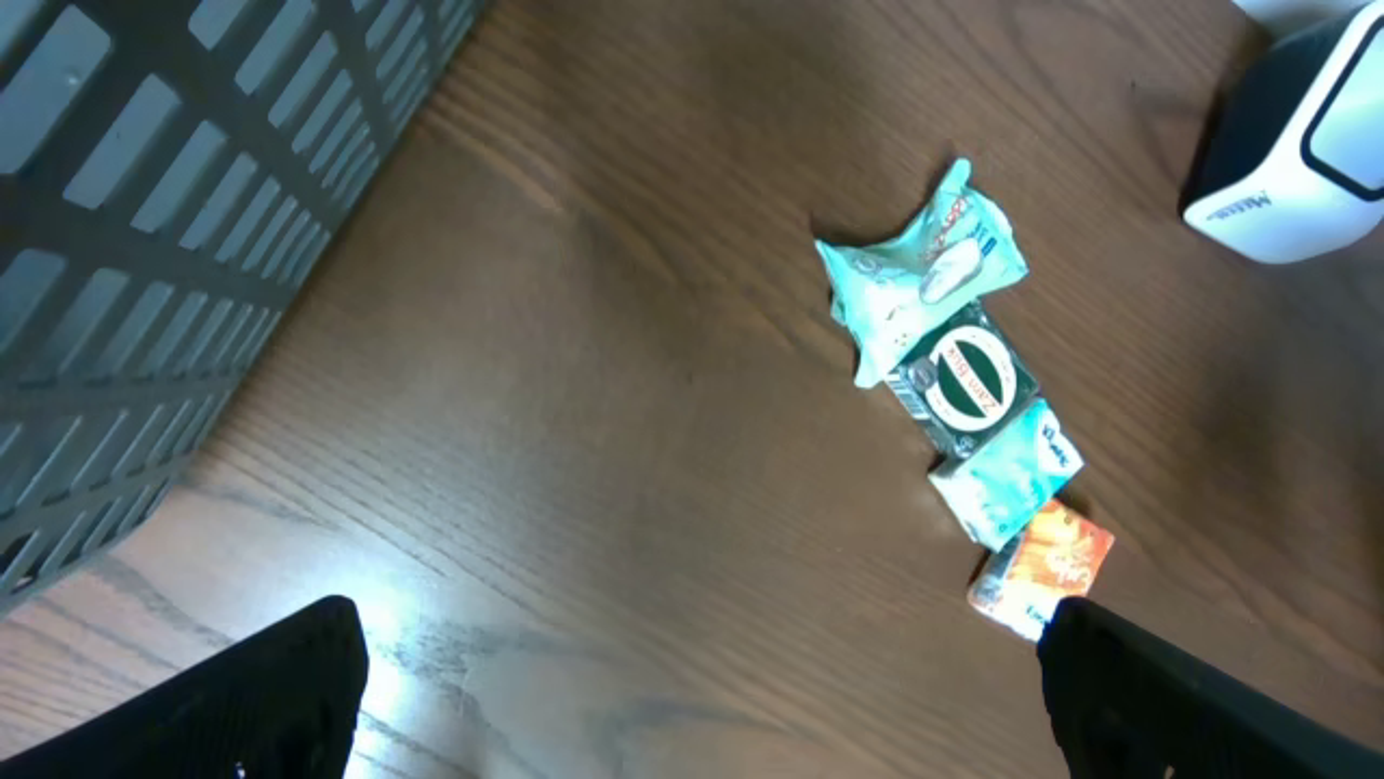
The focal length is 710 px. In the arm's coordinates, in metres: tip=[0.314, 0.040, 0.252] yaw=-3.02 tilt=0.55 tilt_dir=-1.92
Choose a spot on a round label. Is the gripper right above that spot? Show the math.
Round label: pixel (974, 392)
Where the gripper would land: (554, 474)
Error right in the image ≈ 0.218 m
Error up in the image ≈ 0.042 m
Image right, in the arm's axes = (cos(yaw), sin(yaw)) = (cos(-3.02), sin(-3.02)) = (-0.993, -0.121)
Image up, in the arm's axes = (-sin(yaw), cos(yaw)) = (0.121, -0.993)
Move = error right · image right + error up · image up = 0.218 · (-0.993, -0.121) + 0.042 · (0.121, -0.993) = (-0.211, -0.068) m
Goal = tip + move = (0.314, 0.040) + (-0.211, -0.068) = (0.103, -0.028) m
Distance to move = √((-0.211)² + (-0.068)²) = 0.222 m
Lined up (within 0.02 m)? 0.222 ≥ 0.02, so no
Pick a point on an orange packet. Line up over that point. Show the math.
Orange packet: pixel (1045, 565)
Where the gripper would land: (554, 474)
Error right in the image ≈ 0.262 m
Error up in the image ≈ -0.052 m
Image right, in the arm's axes = (cos(yaw), sin(yaw)) = (cos(-3.02), sin(-3.02)) = (-0.993, -0.121)
Image up, in the arm's axes = (-sin(yaw), cos(yaw)) = (0.121, -0.993)
Move = error right · image right + error up · image up = 0.262 · (-0.993, -0.121) + (-0.052) · (0.121, -0.993) = (-0.266, 0.020) m
Goal = tip + move = (0.314, 0.040) + (-0.266, 0.020) = (0.048, 0.060) m
Distance to move = √((-0.266)² + 0.020²) = 0.267 m
Lined up before the move (within 0.02 m)? 0.267 ≥ 0.02, so no
